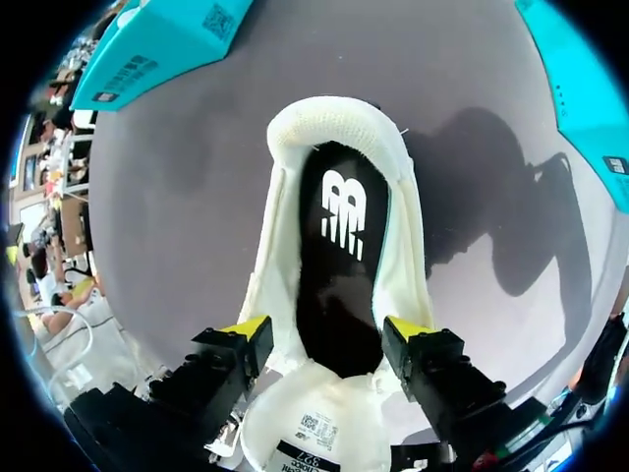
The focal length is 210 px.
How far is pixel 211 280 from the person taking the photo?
0.223m

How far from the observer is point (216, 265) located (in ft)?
0.704

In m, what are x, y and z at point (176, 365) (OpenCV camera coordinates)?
(-0.370, 0.300, 0.333)

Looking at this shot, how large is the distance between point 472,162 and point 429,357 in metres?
0.165

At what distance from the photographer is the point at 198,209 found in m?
0.201

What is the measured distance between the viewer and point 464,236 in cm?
16.0

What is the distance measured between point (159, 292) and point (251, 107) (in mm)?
321

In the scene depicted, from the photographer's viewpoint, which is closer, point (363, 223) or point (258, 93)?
point (363, 223)

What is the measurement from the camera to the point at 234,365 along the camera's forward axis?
6.2 cm

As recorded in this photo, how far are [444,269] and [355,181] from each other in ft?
0.394

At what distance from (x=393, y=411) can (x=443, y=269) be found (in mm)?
255

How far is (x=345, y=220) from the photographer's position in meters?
0.137

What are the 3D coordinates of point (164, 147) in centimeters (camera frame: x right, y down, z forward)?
(-21.7, -12.5, 18.9)

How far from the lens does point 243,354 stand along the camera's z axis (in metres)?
0.069

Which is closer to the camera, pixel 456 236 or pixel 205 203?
pixel 456 236

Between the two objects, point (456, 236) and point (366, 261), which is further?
point (456, 236)

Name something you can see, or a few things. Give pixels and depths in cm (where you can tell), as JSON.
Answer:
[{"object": "shoe", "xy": [402, 247]}, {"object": "black insole", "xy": [339, 251], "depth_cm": 14.4}, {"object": "tongue", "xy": [304, 428]}]

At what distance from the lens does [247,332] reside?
8.5cm
